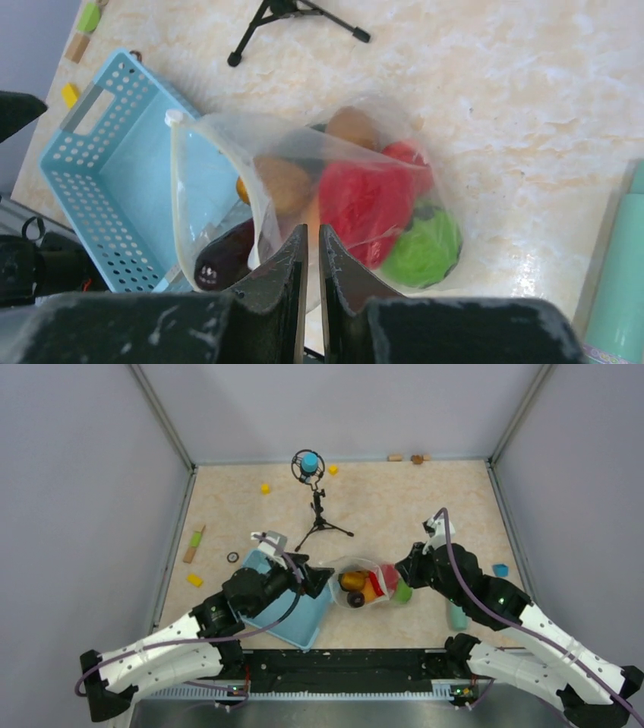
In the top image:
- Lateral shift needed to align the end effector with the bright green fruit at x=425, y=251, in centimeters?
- Right by 9.0 centimeters.
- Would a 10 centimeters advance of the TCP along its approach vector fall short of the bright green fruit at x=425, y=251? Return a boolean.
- False
